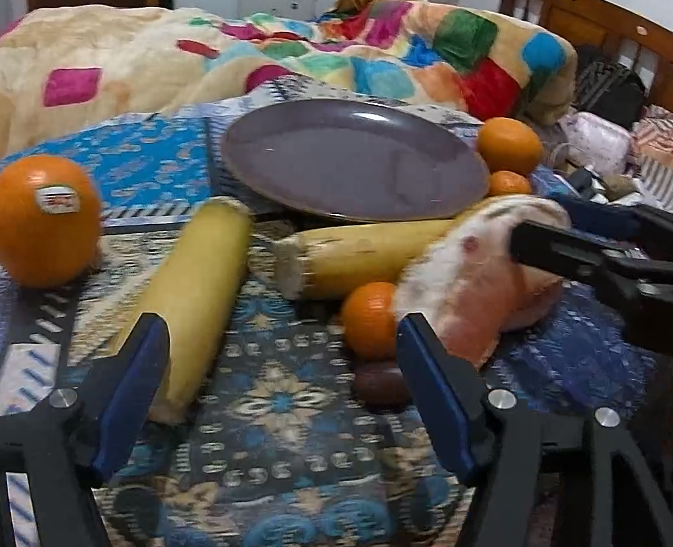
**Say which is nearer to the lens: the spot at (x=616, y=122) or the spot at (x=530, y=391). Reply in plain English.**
That would be the spot at (x=530, y=391).

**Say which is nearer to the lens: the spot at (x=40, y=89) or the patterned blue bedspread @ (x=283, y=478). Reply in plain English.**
That would be the patterned blue bedspread @ (x=283, y=478).

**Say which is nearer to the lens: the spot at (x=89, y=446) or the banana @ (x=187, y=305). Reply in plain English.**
That would be the spot at (x=89, y=446).

